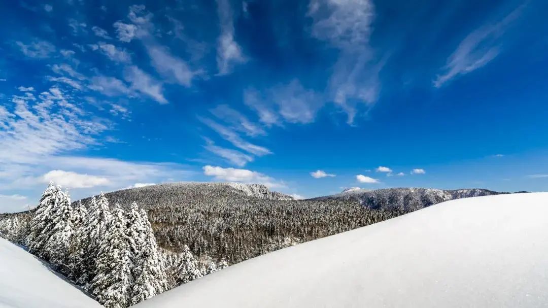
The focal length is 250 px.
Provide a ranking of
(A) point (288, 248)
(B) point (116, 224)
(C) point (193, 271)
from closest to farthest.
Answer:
1. (A) point (288, 248)
2. (B) point (116, 224)
3. (C) point (193, 271)

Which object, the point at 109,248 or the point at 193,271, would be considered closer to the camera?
the point at 109,248

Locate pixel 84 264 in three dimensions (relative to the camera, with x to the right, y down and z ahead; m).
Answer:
(-19.85, 11.53, 26.34)

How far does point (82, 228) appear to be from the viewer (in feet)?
86.3

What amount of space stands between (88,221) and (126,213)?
16.8ft

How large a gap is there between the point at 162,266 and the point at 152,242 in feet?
22.3

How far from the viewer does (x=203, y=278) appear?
11836 mm

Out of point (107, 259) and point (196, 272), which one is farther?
point (196, 272)

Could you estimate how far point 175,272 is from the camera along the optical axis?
149 ft

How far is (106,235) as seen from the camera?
22453 mm

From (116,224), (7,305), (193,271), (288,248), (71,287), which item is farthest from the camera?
(193,271)

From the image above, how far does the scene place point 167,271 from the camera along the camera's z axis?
54.9 meters

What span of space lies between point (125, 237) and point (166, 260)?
1394 inches

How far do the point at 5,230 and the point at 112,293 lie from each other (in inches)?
3348

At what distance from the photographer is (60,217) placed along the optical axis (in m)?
28.0

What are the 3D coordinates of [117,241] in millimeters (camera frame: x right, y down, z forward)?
(-13900, 7775, 22406)

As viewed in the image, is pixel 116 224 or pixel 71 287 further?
pixel 116 224

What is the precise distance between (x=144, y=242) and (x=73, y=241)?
9317mm

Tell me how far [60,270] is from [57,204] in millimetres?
7128

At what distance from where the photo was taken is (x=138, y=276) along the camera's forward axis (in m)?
23.6

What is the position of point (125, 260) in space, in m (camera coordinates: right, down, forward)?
(-13.20, 9.48, 22.38)

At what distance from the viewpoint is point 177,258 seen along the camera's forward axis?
5356cm

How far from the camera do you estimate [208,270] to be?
52156mm
